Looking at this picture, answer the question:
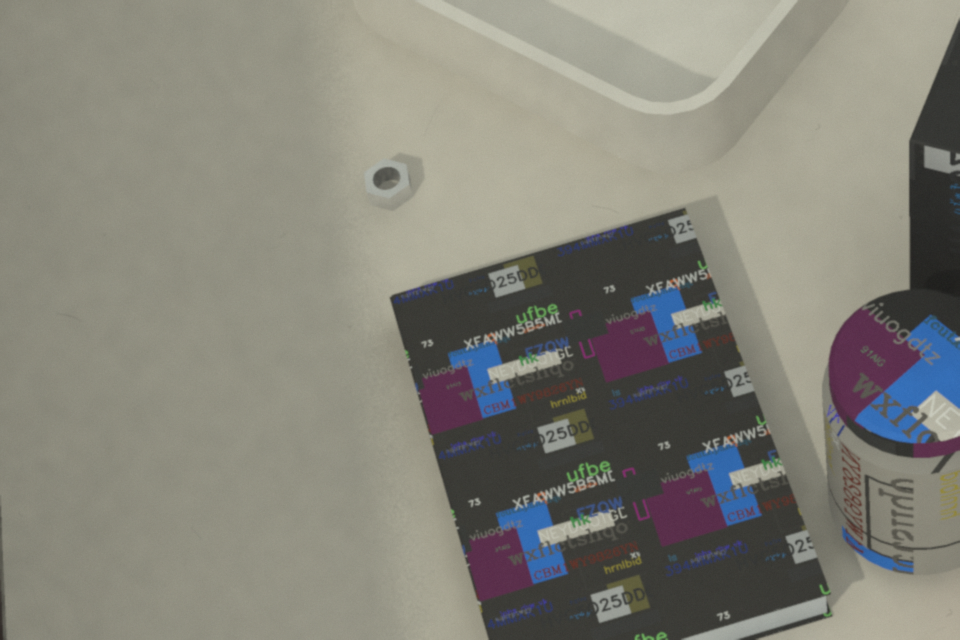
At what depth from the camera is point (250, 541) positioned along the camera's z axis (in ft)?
3.51

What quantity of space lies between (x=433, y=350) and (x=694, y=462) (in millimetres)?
123

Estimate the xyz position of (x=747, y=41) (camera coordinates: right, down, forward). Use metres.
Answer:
(0.121, -0.125, 1.167)

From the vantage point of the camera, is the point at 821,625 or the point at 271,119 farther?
the point at 271,119

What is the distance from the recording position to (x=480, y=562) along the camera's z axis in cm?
102.5

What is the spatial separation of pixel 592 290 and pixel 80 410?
0.23 meters

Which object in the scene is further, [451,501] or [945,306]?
[451,501]

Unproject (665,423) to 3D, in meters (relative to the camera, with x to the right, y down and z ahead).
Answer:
(0.075, 0.042, 1.047)

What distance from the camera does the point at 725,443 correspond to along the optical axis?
1.04 metres

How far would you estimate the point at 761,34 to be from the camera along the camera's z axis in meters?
1.12

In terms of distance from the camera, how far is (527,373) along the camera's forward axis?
1069mm

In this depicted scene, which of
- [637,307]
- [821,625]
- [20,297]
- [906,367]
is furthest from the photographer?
[20,297]

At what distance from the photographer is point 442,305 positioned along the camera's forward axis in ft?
3.58

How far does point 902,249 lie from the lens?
1099mm

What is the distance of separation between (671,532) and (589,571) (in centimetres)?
3.6

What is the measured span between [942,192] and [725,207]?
0.587 feet

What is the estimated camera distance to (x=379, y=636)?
3.402 ft

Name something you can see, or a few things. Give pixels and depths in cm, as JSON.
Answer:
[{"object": "nut", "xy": [386, 174], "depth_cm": 115.4}]
